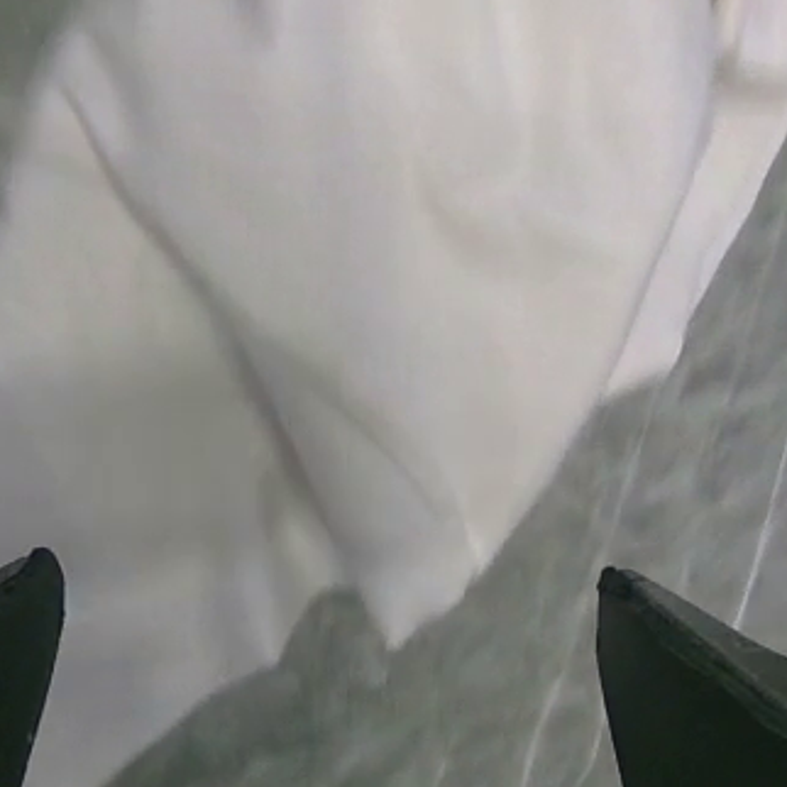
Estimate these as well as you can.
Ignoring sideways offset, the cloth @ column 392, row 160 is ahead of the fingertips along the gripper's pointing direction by 128 millimeters.
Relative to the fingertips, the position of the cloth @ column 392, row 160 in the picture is higher.
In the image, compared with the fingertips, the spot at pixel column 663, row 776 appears lower.
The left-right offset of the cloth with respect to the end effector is 11 millimeters right.
